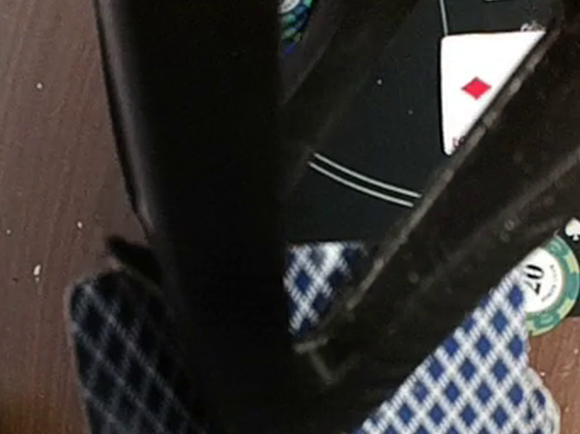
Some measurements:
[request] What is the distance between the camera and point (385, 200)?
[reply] Roughly 27 centimetres.
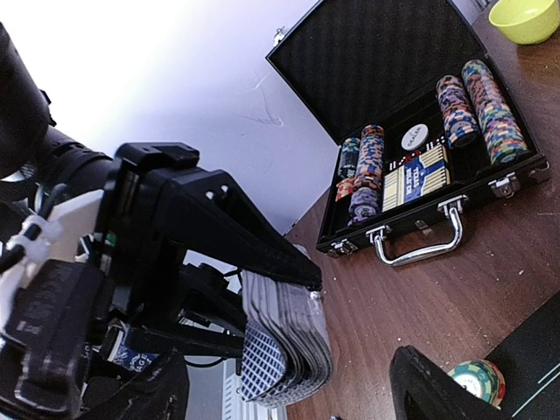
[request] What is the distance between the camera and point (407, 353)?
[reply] Roughly 8 centimetres.
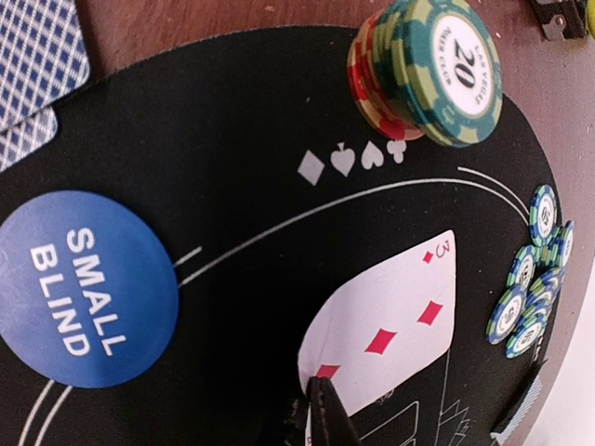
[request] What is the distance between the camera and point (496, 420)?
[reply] Roughly 22 centimetres.
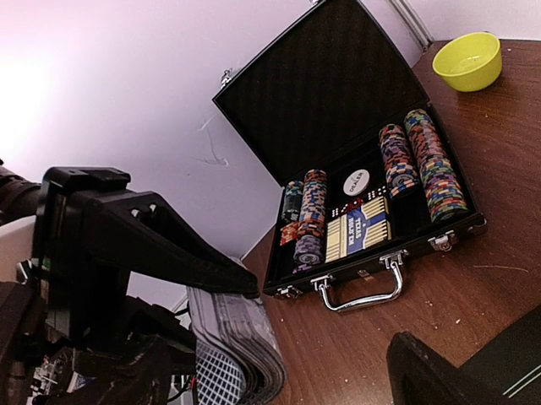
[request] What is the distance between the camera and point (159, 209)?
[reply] Roughly 14 centimetres.
